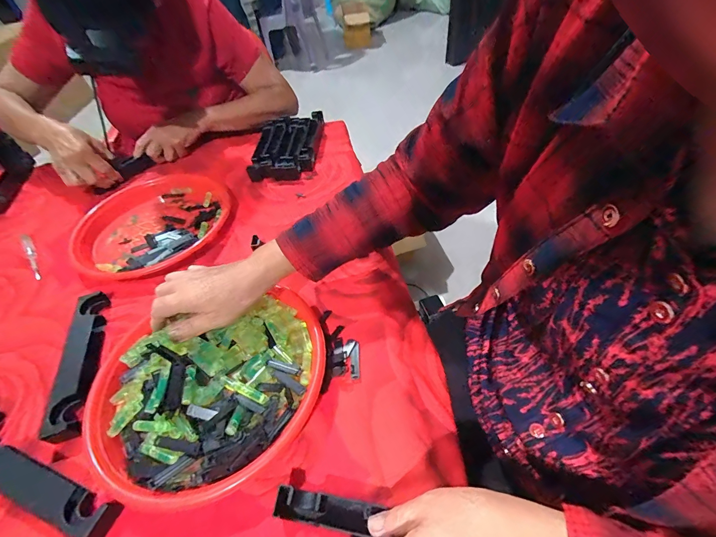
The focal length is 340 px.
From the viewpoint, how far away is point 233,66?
78.6cm

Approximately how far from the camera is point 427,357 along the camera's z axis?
0.423 m

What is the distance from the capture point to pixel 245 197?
0.612m

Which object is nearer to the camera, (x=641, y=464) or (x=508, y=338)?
(x=641, y=464)

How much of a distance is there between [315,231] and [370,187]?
0.081 m

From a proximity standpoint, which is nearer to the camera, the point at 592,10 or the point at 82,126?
the point at 592,10

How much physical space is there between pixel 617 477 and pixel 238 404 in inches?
12.95

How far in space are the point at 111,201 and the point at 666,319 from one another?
2.484ft

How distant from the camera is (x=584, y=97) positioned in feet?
0.605

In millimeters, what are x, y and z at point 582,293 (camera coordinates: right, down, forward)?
(149, 17, 227)

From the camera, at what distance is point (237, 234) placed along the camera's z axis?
0.558 meters

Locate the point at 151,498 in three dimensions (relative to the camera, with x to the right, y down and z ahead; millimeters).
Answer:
(-183, 204, 303)

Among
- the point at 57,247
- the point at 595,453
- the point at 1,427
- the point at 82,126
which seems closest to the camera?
the point at 595,453

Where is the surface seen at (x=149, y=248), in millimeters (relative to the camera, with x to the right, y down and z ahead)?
(-336, -32, 550)

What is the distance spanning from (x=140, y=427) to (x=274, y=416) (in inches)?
5.37

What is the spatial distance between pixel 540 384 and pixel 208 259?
0.482 metres

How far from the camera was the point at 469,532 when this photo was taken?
0.729 ft

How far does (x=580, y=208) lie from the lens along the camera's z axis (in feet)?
0.684

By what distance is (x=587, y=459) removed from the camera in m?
0.266

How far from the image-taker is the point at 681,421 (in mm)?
188

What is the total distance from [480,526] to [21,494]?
0.429 m

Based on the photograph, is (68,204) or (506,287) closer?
(506,287)

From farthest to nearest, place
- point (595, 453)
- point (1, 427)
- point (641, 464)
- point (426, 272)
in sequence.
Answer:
point (426, 272) > point (1, 427) > point (595, 453) > point (641, 464)
